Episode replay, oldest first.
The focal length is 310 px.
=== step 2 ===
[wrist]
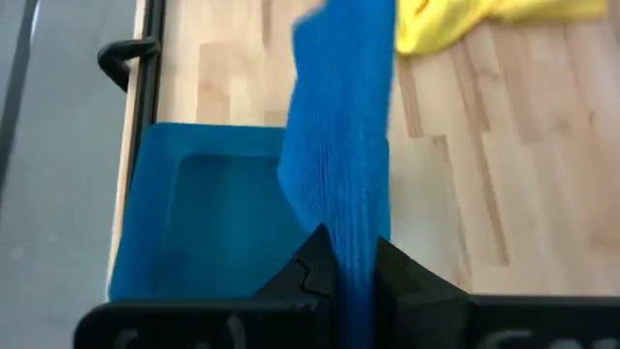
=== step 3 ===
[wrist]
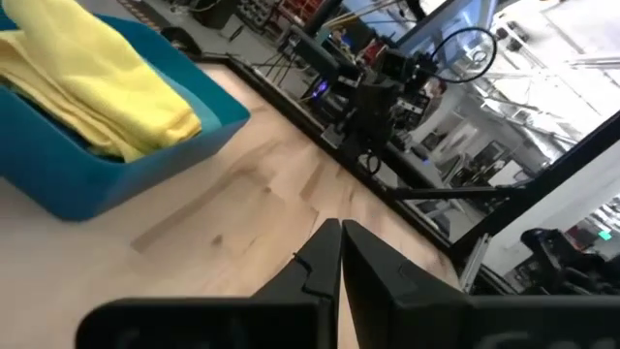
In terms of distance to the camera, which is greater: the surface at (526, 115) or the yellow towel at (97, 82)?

The surface at (526, 115) lies farther out.

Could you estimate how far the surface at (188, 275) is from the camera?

Somewhere near 21.2 cm.

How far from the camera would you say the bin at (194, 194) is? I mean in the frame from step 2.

I'd estimate 37.2 cm.

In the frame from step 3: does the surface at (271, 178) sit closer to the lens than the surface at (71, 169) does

No

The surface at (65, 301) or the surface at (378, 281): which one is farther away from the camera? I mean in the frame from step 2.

The surface at (65, 301) is the farther one.

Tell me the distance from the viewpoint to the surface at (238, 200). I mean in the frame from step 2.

Around 36.9 cm.

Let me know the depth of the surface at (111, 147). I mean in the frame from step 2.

128.4 cm, roughly.

